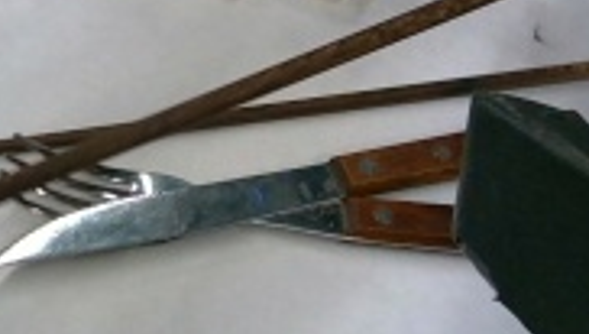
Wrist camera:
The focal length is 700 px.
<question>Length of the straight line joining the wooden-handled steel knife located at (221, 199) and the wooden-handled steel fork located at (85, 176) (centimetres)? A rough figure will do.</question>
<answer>I get 4cm.</answer>
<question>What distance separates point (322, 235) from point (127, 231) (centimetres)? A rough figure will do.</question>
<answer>About 6cm, straight-line.</answer>
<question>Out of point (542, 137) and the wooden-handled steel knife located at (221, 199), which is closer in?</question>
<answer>That would be point (542, 137).</answer>
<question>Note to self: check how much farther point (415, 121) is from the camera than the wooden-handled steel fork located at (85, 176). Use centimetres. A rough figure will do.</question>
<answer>by 5cm</answer>
